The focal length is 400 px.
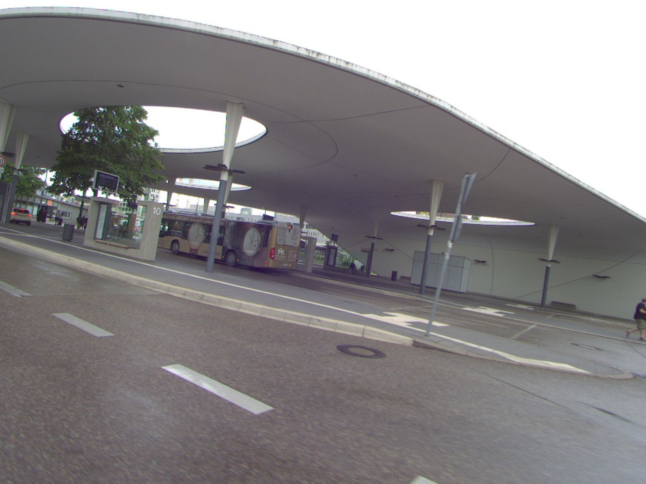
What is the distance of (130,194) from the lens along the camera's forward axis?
25.7 metres

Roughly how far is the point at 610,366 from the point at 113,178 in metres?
21.5

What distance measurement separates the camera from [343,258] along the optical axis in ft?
139

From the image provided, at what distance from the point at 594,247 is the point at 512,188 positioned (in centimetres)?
2157

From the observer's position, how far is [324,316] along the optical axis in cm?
911

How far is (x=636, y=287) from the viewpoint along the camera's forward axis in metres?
37.1

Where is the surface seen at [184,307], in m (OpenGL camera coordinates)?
(-2.99, -1.37, -8.47)

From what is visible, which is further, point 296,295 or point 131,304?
point 296,295

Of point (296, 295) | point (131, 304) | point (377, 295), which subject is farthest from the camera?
point (377, 295)

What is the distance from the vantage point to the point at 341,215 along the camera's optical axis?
156ft

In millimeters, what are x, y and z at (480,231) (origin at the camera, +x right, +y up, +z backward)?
(16734, 1035, -42742)

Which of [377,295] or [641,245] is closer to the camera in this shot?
[377,295]

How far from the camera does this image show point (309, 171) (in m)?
27.3

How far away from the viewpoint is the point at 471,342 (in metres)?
9.11

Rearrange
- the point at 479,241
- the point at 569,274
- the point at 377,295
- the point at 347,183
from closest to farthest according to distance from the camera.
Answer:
the point at 377,295
the point at 347,183
the point at 569,274
the point at 479,241

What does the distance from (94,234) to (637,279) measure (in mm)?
44112

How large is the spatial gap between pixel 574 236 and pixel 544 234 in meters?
2.57

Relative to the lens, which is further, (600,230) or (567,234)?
(567,234)

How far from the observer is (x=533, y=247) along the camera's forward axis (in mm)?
41905

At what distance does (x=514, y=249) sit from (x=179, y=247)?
112 feet

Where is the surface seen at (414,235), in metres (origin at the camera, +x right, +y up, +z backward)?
(11.25, 0.76, -49.26)

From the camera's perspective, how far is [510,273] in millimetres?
43083

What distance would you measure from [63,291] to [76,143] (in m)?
19.2
